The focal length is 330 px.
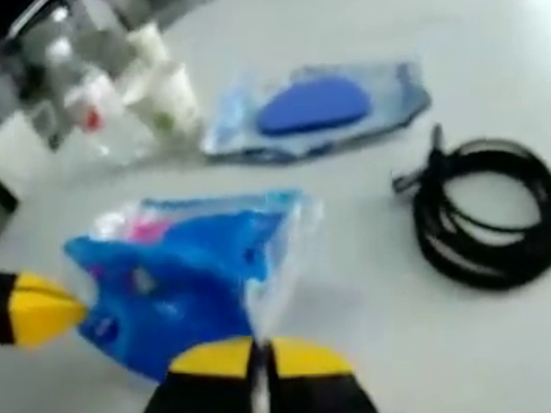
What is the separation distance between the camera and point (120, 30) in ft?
9.18

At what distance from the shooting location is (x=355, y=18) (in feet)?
1.43

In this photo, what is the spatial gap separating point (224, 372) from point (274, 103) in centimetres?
28.1

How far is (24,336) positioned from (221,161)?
23.2 cm

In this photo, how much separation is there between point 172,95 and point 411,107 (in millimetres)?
222

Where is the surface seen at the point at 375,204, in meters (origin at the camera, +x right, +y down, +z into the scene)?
(0.068, -0.001, 0.221)

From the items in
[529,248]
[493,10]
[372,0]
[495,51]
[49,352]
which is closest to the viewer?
[529,248]

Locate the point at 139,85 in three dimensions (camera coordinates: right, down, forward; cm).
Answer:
(-15.1, -13.4, 33.4)

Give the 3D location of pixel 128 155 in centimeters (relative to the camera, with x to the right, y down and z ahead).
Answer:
(-18.2, -6.2, 38.3)

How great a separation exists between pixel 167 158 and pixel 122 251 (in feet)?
0.73

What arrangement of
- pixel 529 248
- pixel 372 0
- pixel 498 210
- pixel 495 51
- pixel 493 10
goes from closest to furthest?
1. pixel 529 248
2. pixel 498 210
3. pixel 495 51
4. pixel 493 10
5. pixel 372 0

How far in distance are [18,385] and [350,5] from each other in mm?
687

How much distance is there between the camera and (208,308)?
0.449 ft

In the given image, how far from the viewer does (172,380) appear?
77 mm

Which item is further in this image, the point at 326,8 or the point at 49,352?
the point at 326,8

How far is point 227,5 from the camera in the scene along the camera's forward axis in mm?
796

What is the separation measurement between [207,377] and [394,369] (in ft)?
0.37

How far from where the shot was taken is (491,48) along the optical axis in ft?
0.92

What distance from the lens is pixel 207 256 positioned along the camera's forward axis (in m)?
0.14

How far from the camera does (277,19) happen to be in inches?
21.40

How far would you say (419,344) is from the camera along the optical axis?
153 millimetres

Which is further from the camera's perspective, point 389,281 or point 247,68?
point 247,68
